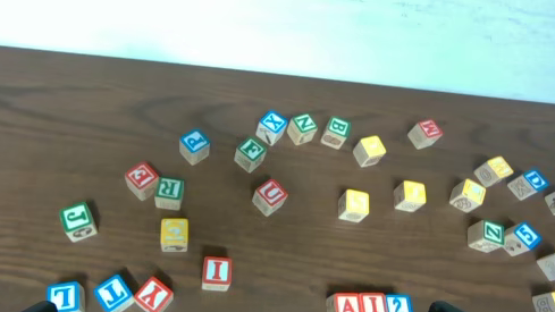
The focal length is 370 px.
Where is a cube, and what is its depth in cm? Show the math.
Pixel: (75, 216)
Edges: (72, 207), (84, 238)
Size in pixels = √((84 - 72)² + (238 - 207)²) = 33 px
Actual size ≈ 3.9 cm
Depth = focal length · actual size / size in pixels = 370 · 3.9 / 33 = 43.7 cm
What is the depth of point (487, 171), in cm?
53.6
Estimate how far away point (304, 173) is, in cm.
51.6
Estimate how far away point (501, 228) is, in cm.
48.3
